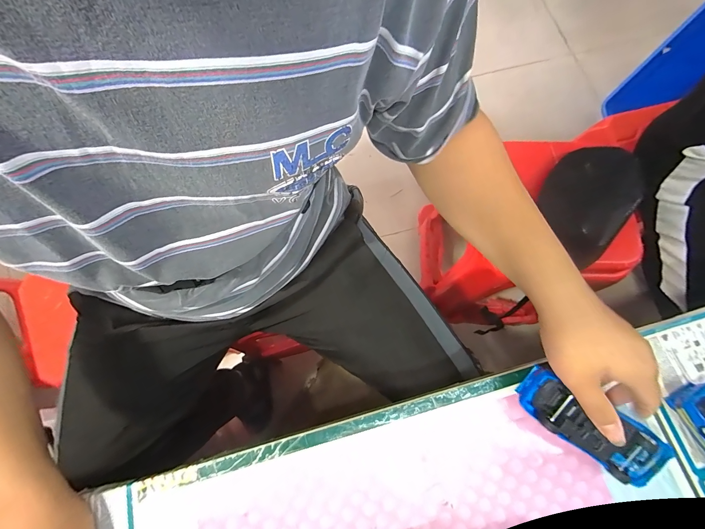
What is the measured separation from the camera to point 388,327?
18.48 inches

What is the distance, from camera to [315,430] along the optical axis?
343mm

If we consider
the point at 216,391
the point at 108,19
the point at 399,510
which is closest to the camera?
the point at 108,19

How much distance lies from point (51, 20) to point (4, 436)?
14.31 inches

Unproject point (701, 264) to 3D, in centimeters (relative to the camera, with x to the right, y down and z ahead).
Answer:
(93.9, -0.1, 84.4)

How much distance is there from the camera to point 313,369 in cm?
105.4

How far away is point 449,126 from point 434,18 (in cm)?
12.2

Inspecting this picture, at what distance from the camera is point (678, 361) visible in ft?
1.20

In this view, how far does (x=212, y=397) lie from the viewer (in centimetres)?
81.6

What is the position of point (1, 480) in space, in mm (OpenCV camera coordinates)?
(-312, 192, 278)

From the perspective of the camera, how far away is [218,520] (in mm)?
319

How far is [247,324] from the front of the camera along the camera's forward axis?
1.539 ft

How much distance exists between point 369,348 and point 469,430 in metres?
0.17

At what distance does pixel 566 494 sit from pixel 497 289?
42.6 cm

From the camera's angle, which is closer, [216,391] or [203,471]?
[203,471]

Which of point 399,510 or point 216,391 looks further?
point 216,391

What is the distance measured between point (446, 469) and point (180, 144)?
0.38 metres

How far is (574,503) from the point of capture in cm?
33.0

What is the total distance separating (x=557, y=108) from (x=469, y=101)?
1.46 metres

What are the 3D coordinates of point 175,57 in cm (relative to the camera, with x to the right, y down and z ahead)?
(-8.7, -10.2, 15.4)

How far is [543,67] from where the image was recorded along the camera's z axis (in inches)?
58.65

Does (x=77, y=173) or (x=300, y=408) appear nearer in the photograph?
(x=77, y=173)

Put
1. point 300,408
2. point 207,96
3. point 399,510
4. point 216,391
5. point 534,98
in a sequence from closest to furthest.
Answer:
1. point 207,96
2. point 399,510
3. point 216,391
4. point 300,408
5. point 534,98
